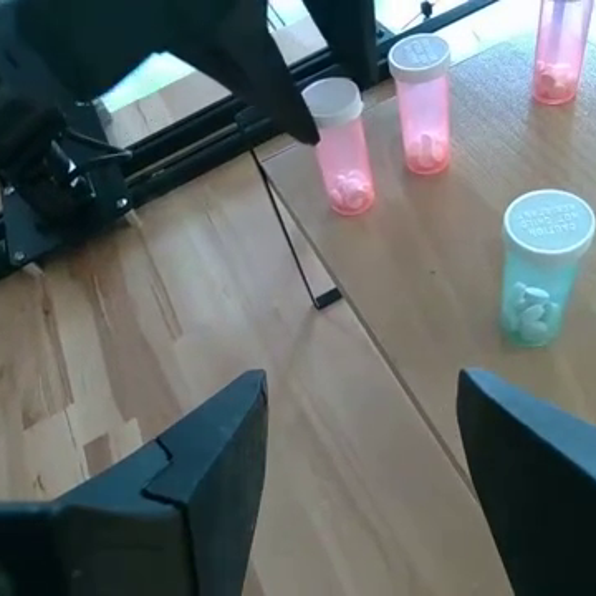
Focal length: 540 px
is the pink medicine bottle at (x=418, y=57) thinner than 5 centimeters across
Yes
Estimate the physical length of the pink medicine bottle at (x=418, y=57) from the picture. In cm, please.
6.4 centimeters
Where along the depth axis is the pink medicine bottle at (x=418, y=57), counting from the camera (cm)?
22.7 centimeters
